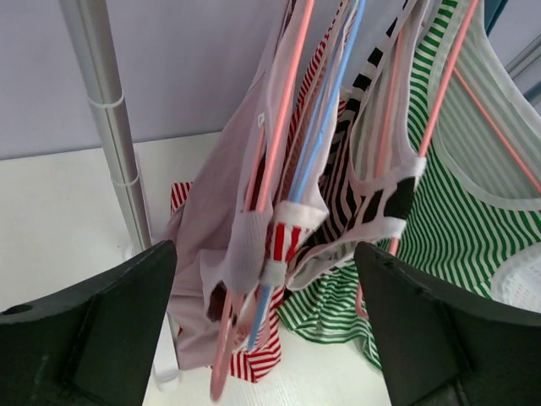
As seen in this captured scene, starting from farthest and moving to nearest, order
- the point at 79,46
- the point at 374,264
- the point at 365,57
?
1. the point at 365,57
2. the point at 79,46
3. the point at 374,264

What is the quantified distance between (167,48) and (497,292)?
19.51 inches

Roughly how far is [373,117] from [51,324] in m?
0.348

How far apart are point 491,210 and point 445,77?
0.205m

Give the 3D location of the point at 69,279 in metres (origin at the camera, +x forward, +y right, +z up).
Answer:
(0.471, -0.292, -0.106)

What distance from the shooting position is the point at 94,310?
0.261 feet

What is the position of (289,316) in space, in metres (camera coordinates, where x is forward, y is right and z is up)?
(0.459, 0.025, -0.154)

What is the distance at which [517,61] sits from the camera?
744 millimetres

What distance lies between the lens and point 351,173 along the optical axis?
1.114 ft

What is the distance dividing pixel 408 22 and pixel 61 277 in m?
0.552

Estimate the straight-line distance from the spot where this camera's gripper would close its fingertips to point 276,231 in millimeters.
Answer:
30

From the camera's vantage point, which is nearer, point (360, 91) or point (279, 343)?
point (360, 91)

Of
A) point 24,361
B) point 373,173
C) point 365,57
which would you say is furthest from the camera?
point 365,57

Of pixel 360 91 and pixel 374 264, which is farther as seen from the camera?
pixel 360 91

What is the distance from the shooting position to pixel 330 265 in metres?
0.312

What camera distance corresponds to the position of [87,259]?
0.488 meters

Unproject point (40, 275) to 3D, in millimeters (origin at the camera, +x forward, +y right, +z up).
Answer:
(465, -331, -99)

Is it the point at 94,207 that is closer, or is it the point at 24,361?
the point at 24,361

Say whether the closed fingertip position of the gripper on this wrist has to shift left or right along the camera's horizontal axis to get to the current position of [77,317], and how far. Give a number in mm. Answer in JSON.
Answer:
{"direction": "left", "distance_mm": 41}

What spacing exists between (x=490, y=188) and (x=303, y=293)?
277mm

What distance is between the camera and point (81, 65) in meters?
0.176

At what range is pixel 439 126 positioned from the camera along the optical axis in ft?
1.290

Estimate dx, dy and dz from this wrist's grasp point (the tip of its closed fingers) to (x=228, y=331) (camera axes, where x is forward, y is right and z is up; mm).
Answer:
(34, -22, -51)

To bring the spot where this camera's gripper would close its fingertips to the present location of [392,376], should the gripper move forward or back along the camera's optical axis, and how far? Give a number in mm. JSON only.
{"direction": "back", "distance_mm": 43}

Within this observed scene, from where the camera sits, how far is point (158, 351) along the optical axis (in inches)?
17.41

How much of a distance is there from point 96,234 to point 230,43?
0.348 metres

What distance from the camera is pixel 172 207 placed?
0.547 meters
